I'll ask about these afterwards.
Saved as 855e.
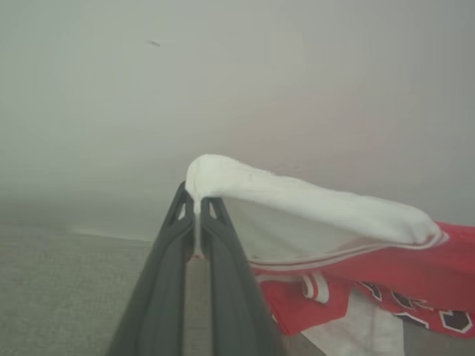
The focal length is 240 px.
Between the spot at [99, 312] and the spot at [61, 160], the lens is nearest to the spot at [99, 312].
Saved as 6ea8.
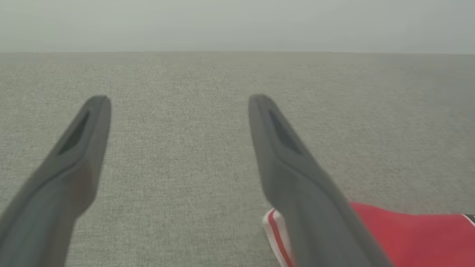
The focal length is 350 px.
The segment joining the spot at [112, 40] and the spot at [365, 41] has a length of 0.50 m.
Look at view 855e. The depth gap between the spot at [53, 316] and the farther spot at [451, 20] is 0.09 m.
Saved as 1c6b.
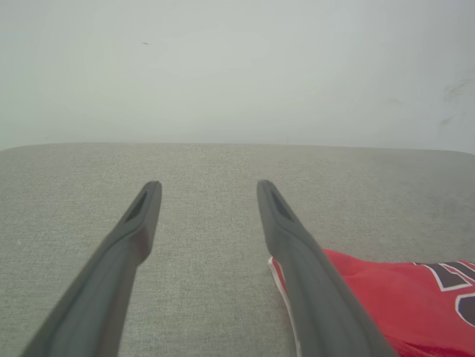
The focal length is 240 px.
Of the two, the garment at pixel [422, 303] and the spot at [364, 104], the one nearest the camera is the garment at pixel [422, 303].
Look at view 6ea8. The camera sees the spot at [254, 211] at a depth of 0.27 m.
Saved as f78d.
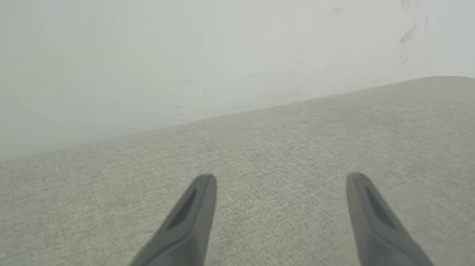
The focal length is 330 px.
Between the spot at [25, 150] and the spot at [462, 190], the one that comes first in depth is the spot at [462, 190].
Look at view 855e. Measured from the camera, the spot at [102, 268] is 0.21 m away.
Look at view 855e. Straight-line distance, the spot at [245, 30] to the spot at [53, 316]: 0.31 m.
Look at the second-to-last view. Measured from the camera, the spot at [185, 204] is 0.30 m away.
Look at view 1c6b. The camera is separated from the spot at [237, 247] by 0.26 m.
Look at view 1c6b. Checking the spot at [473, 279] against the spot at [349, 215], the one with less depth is the spot at [473, 279].
